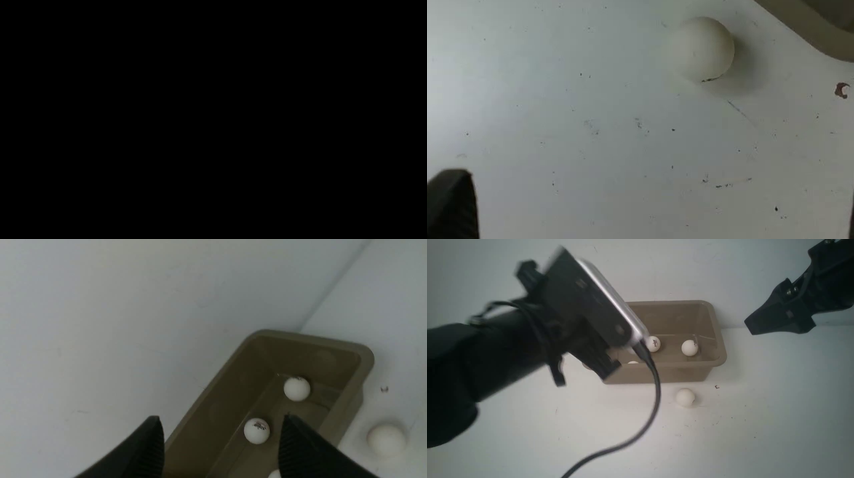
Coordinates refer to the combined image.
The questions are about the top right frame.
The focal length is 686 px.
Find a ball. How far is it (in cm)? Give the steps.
Position in the image: (702, 48)
Opposite edges: (673, 69), (728, 31)
Size in pixels = √((728 - 673)² + (69 - 31)²) = 67 px
Actual size ≈ 4.1 cm
Depth = focal length · actual size / size in pixels = 686 · 4.1 / 67 = 42.0 cm
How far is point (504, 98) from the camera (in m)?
0.442
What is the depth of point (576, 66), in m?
0.445
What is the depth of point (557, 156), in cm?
42.9
